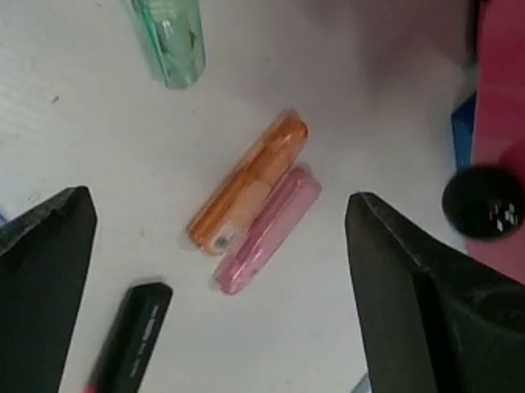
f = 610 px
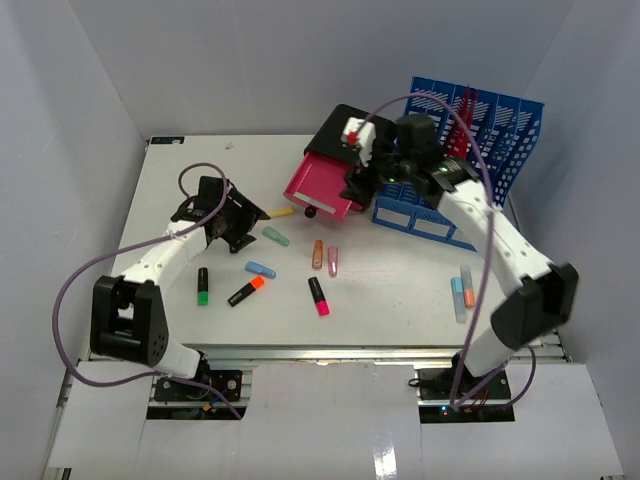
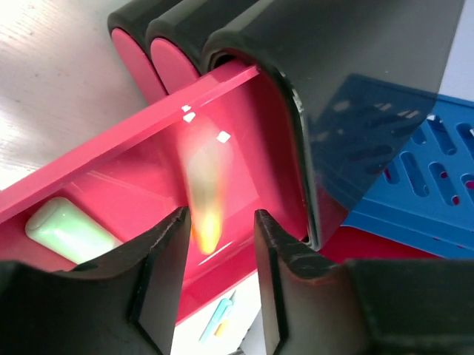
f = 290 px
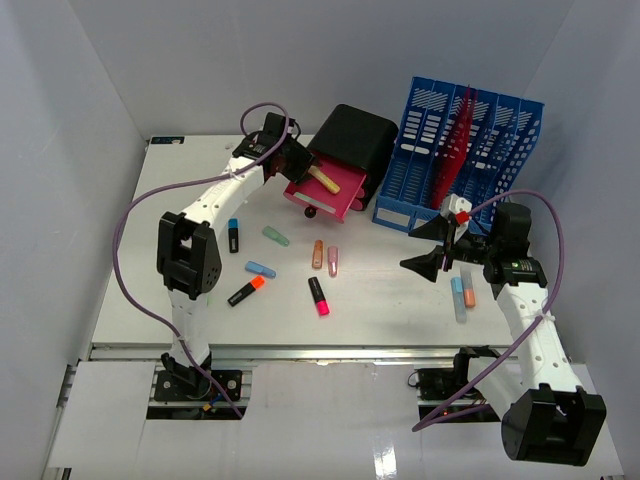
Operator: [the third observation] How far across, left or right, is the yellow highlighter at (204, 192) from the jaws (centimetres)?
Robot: Left by 1.2 centimetres.
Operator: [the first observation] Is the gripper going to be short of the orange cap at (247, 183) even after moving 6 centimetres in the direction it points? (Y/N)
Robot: Y.
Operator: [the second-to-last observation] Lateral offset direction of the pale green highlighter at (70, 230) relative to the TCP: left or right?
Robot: Left.
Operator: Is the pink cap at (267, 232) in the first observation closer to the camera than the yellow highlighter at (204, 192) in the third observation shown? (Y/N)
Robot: N.
